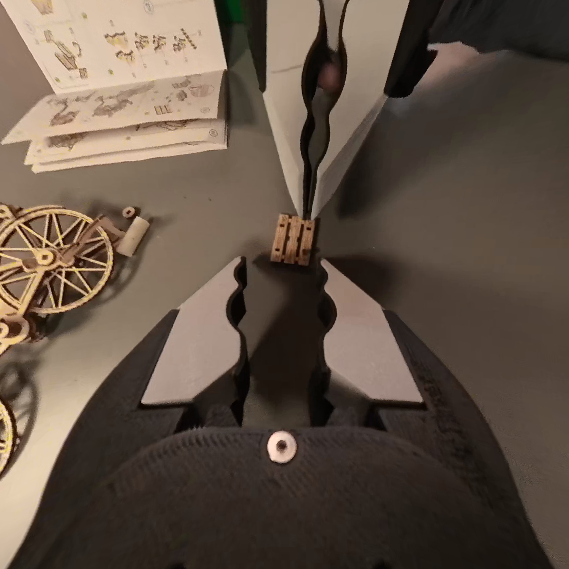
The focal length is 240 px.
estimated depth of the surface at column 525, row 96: 7 inches
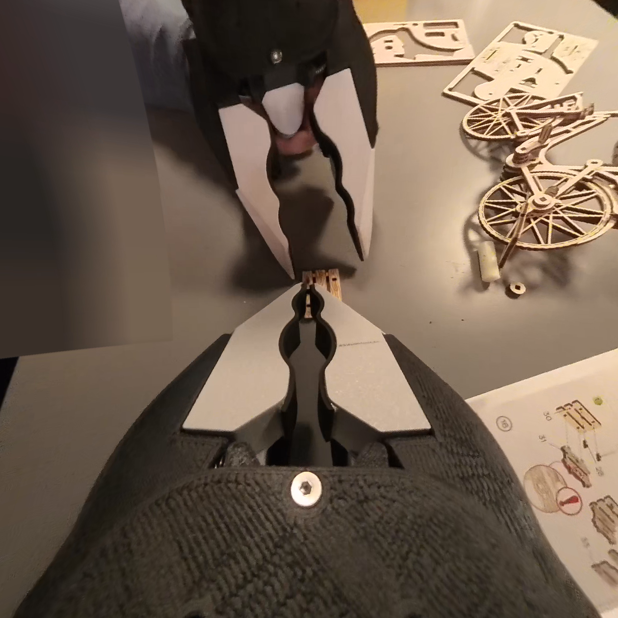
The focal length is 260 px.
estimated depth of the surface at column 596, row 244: 7 inches
